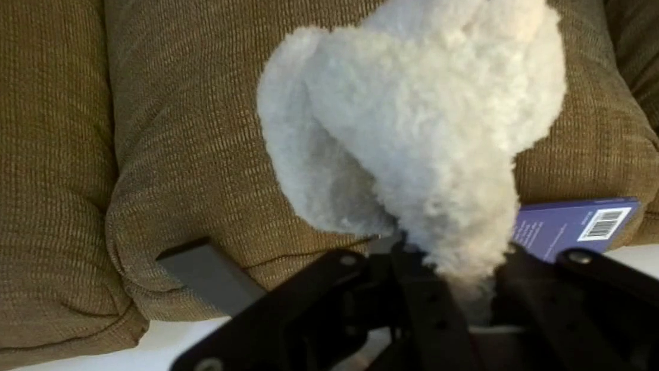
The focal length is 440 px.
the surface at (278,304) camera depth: 10.2 cm.
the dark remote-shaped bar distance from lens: 38.0 cm.
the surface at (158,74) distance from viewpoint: 40.6 cm.
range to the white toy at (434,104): 10.9 cm.
